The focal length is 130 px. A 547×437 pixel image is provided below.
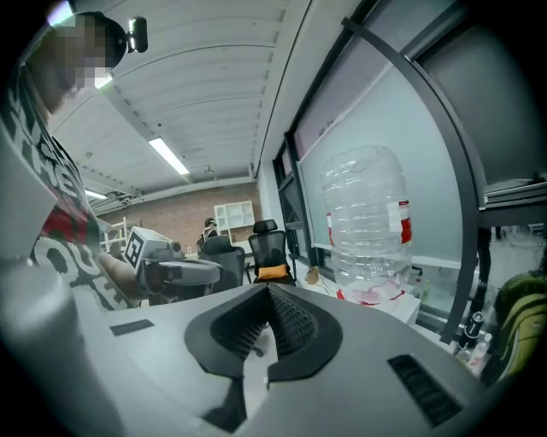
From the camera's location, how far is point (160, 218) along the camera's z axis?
3076 millimetres

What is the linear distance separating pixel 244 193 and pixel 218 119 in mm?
2145

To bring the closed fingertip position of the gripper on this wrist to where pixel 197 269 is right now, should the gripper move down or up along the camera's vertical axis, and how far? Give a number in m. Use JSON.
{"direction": "down", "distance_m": 0.022}

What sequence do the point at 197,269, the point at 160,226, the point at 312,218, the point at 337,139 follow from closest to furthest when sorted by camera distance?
the point at 197,269
the point at 337,139
the point at 312,218
the point at 160,226

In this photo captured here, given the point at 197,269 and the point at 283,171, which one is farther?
the point at 283,171

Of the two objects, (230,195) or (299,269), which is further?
(230,195)

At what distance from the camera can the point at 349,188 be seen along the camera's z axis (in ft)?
0.940

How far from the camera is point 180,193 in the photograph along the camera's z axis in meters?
3.137

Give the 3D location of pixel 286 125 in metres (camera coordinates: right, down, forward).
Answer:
(0.231, -1.407, 1.705)

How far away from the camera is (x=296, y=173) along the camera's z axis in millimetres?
1811

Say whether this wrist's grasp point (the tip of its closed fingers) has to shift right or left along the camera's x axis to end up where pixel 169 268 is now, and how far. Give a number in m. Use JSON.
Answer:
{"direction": "left", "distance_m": 0.143}

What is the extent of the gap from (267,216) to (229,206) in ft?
3.644

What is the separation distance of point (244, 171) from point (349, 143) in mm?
3132

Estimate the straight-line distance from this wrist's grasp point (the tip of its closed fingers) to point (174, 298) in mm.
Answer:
184

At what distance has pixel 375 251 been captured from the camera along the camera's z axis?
0.817 ft

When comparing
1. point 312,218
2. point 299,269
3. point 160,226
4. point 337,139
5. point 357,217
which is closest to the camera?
point 357,217

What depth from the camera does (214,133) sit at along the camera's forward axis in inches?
75.10

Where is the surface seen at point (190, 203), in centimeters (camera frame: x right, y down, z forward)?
(-228.8, -40.8, 329.7)

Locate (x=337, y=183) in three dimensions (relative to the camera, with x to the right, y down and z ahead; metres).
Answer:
(0.175, -0.091, 0.317)

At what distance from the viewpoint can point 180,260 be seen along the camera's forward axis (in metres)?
0.216

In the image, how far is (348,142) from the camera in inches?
35.65

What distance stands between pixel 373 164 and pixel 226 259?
4.304ft

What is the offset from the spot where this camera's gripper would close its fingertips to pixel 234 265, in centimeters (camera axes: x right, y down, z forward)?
(-35.1, 41.3, 108.7)

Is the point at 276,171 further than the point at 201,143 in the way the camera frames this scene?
Yes

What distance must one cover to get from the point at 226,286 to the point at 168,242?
115.2 centimetres

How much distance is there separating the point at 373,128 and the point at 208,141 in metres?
2.480

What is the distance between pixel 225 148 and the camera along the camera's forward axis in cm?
240.8
